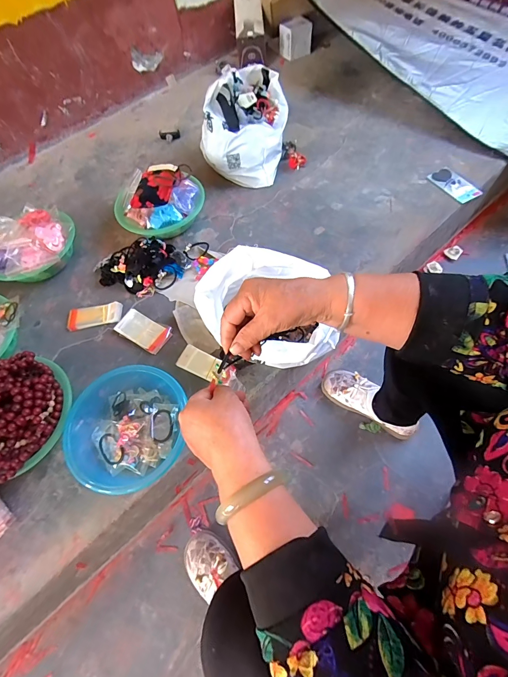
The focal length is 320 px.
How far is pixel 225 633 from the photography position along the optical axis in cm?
28.3

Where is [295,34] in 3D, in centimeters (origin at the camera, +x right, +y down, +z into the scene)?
(16.6, -123.0, 131.0)

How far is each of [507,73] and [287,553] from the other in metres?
1.479

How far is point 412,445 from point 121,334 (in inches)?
28.97

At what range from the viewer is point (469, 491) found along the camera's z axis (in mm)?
282

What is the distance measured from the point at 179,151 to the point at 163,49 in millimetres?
518

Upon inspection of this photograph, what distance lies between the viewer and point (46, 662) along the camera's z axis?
64.4 centimetres

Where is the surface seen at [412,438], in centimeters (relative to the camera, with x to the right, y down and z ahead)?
(38.0, 23.9, 77.7)

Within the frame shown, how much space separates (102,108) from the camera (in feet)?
4.093

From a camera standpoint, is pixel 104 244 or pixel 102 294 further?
pixel 104 244

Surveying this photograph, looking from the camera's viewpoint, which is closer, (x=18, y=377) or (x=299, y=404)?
(x=18, y=377)

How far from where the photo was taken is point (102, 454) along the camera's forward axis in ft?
2.032

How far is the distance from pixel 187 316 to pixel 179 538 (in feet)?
1.659

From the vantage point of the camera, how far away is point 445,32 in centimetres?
113.7

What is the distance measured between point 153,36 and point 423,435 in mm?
1651

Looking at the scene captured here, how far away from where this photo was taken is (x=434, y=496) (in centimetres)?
72.7

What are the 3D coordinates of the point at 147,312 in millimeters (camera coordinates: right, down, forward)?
(-258, -64, 786)

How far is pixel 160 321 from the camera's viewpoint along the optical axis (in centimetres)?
76.8

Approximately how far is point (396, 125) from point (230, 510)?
1.271 metres

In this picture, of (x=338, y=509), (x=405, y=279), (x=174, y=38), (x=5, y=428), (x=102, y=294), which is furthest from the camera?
(x=174, y=38)

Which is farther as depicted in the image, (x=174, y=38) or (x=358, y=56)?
(x=174, y=38)

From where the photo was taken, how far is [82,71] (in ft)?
3.730

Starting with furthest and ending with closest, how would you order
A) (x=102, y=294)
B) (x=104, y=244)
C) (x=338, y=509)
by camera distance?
(x=104, y=244) → (x=102, y=294) → (x=338, y=509)
